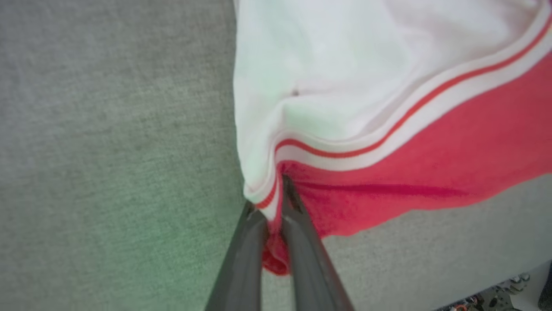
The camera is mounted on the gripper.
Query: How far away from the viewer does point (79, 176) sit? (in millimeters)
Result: about 82 millimeters
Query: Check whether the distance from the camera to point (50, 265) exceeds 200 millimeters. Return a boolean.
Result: false
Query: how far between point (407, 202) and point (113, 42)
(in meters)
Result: about 0.153 meters
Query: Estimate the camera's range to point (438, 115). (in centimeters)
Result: about 10.5 centimeters
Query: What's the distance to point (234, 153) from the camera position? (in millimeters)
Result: about 91 millimeters
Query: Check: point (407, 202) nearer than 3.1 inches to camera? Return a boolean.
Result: false
